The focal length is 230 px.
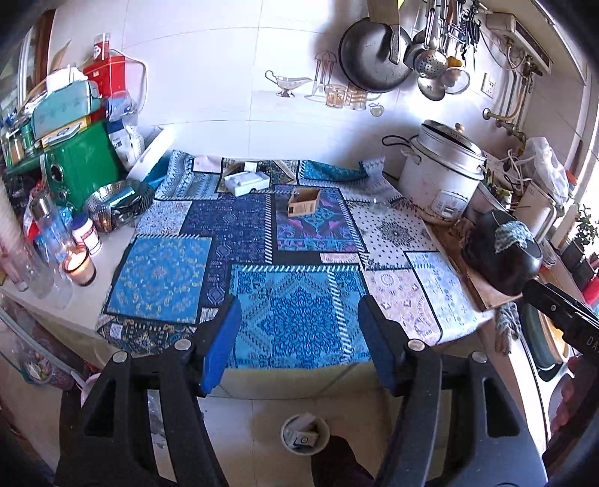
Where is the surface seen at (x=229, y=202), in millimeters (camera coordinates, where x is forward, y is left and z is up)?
(564, 181, 100)

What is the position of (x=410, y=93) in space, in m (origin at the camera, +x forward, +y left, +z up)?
(0.557, -0.345, 0.465)

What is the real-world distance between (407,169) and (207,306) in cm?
63.3

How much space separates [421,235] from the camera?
574 mm

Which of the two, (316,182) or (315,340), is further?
(316,182)

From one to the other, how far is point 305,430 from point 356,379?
1.086 ft

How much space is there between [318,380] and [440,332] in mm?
354

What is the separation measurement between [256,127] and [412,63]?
1.638 feet

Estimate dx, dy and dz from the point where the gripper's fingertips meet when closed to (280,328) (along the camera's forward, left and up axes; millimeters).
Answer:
(209, 31, -100)

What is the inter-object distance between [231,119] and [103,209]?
1.406ft

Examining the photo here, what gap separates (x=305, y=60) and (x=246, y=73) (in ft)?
0.539

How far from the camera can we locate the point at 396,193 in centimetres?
62.3

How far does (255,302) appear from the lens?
368mm

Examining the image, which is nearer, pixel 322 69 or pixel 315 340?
pixel 315 340

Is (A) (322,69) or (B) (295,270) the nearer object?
(B) (295,270)

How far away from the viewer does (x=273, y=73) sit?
1.663 feet

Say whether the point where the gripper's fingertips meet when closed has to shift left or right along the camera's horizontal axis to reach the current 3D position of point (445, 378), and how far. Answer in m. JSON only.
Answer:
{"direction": "right", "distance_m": 0.053}

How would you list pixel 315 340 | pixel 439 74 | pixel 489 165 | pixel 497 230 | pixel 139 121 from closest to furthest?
pixel 315 340
pixel 497 230
pixel 439 74
pixel 139 121
pixel 489 165

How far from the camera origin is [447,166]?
485 millimetres

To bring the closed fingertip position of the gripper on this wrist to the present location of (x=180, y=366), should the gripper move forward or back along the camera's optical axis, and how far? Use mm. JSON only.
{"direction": "back", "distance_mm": 69}

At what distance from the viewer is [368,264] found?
0.468m

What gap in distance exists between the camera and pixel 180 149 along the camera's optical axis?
0.614 meters

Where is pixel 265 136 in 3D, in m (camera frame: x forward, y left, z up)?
(0.635, 0.103, 0.314)

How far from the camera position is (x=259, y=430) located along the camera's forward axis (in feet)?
2.360

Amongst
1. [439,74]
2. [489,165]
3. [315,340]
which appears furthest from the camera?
[489,165]

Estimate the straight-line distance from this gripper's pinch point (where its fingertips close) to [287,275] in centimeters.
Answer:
29.0

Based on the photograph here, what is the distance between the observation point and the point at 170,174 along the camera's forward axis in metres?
0.544
